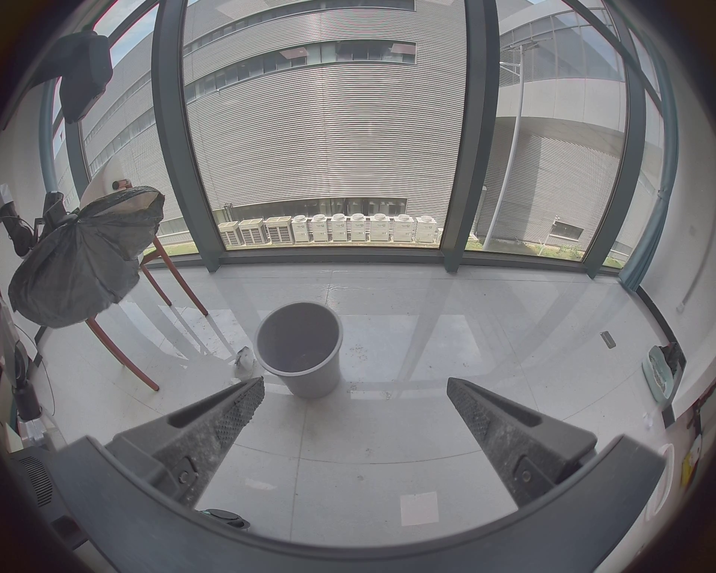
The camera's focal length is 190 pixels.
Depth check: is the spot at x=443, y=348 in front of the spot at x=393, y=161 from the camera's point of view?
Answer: Yes
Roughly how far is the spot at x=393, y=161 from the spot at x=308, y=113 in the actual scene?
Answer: About 43.6 cm
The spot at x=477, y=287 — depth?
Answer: About 87.8 cm
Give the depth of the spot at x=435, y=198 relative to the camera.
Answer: About 85.2 cm
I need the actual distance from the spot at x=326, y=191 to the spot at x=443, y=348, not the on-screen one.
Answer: About 85.5 cm
